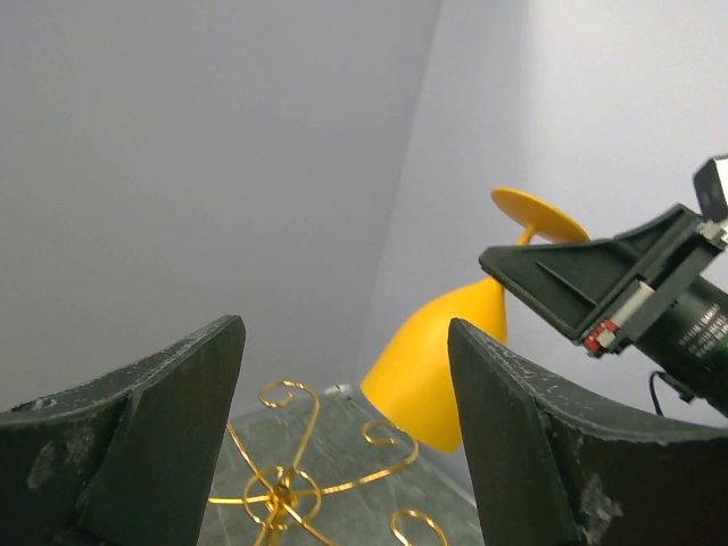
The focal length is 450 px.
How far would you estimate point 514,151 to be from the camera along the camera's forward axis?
743 millimetres

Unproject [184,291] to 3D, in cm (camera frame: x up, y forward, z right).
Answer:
(-2.5, 69.3, -27.7)

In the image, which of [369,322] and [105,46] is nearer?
[105,46]

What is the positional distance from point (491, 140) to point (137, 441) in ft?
2.56

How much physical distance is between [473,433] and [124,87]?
0.59 meters

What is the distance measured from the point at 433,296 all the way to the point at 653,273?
24.70 inches

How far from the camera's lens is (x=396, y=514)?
2.386 feet

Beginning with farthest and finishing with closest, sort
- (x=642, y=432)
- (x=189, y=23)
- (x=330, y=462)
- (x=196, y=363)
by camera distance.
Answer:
(x=330, y=462) > (x=189, y=23) > (x=196, y=363) > (x=642, y=432)

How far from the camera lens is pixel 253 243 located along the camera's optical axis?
29.28 inches

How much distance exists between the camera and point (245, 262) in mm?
747

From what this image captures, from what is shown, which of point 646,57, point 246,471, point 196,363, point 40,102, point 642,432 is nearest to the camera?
point 642,432

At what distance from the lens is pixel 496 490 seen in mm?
100

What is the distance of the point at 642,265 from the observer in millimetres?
257

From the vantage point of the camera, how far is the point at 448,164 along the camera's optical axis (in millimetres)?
832

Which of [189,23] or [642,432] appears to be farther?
[189,23]

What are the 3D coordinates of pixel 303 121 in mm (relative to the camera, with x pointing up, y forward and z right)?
(250, 718, -96)

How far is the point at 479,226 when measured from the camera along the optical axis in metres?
0.80

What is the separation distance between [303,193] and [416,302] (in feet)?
1.05

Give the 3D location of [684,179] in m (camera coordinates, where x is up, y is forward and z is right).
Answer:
(0.129, 0.587, 0.428)

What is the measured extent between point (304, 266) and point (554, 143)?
0.47m

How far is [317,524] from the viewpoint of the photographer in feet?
2.24

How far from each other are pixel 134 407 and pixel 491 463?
0.08 metres
